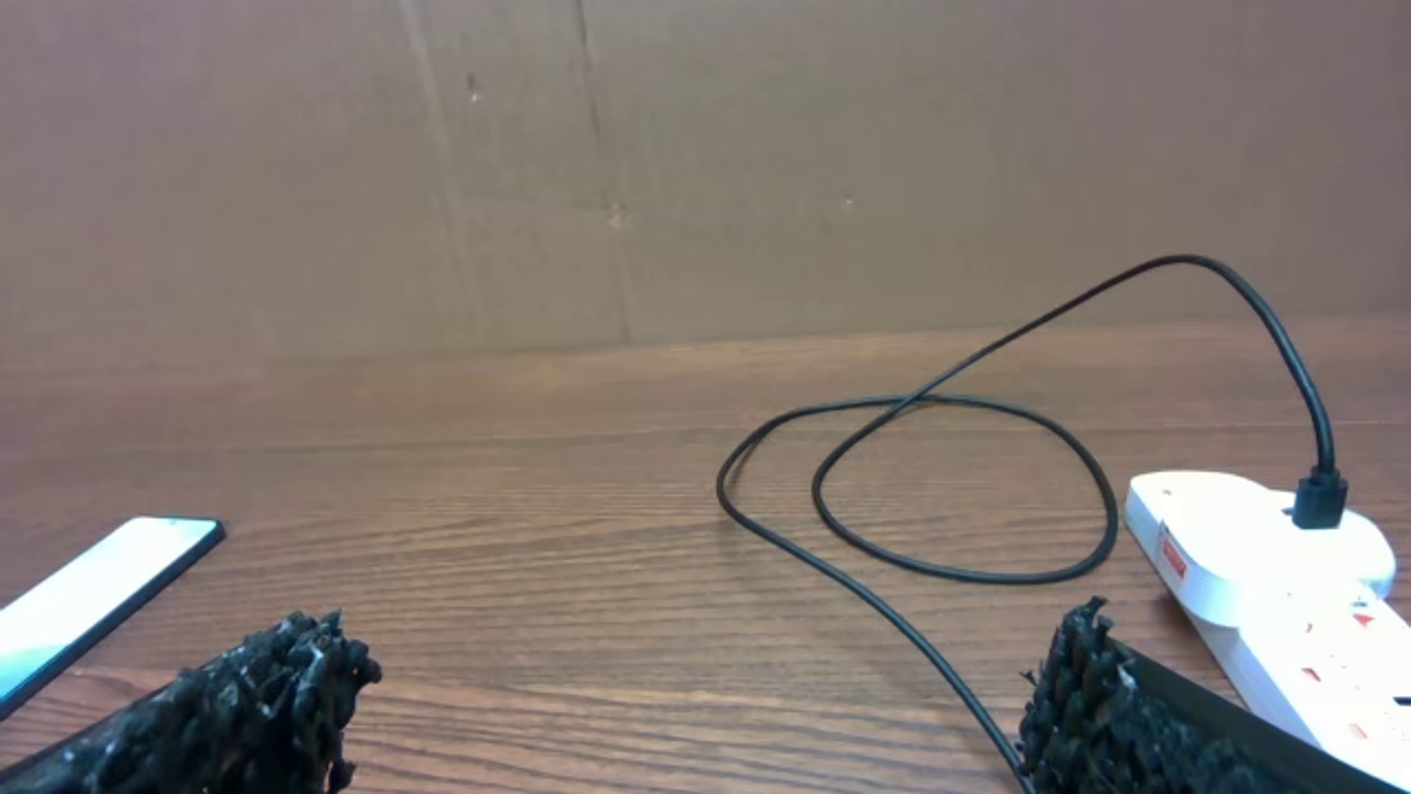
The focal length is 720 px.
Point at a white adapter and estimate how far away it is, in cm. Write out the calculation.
Position in the image: (1282, 585)
Opposite edges: (1224, 667), (1392, 552)
Apparent span = √((1392 - 1224)² + (667 - 552)²) = 204 px
Actual span ≈ 7.2 cm
Distance from the camera = focal length × actual span / apparent span = 720 × 7.2 / 204 = 25.4 cm
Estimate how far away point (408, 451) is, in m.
0.518
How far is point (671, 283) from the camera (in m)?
0.619
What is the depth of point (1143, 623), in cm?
30.8
